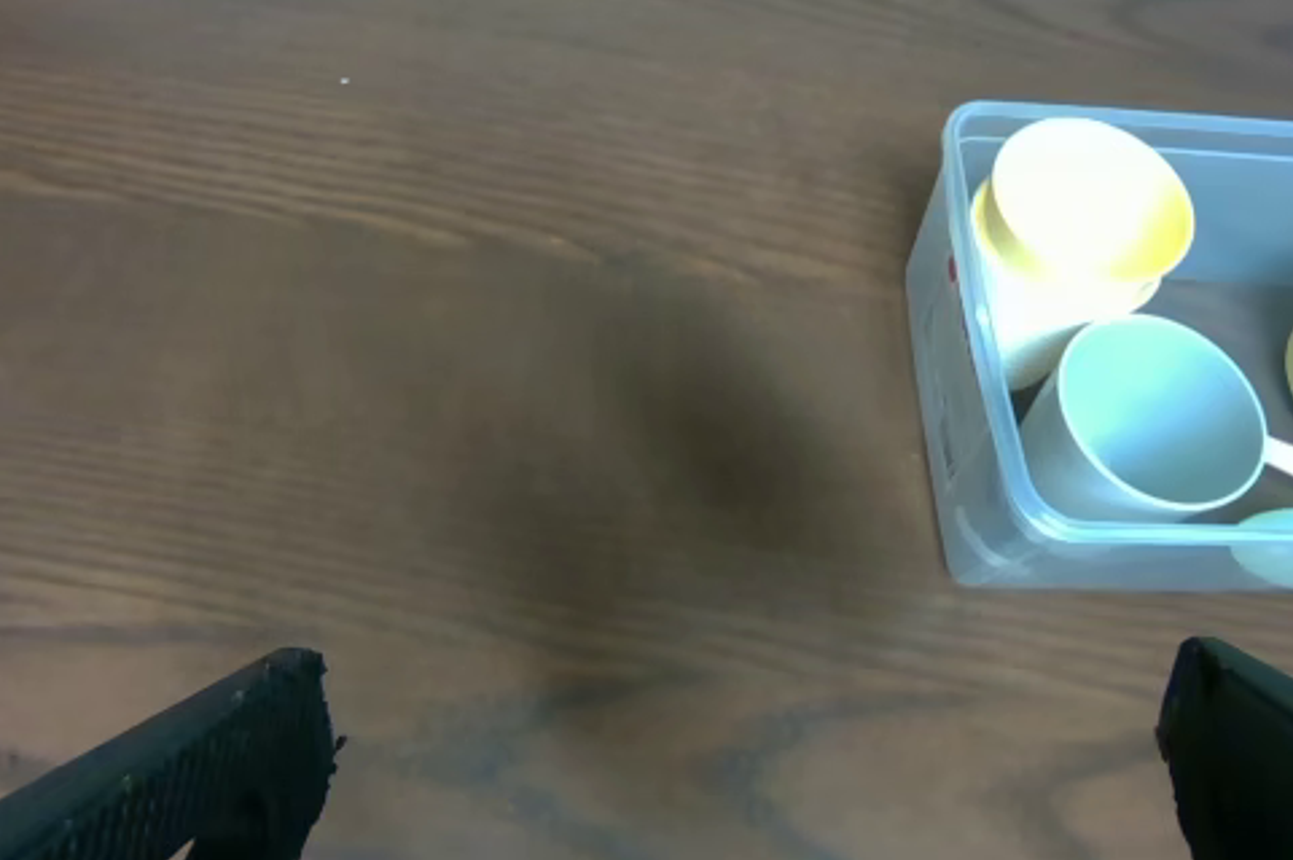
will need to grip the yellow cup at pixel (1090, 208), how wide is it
about 7.8 centimeters

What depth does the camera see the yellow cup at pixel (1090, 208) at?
about 33.3 centimeters

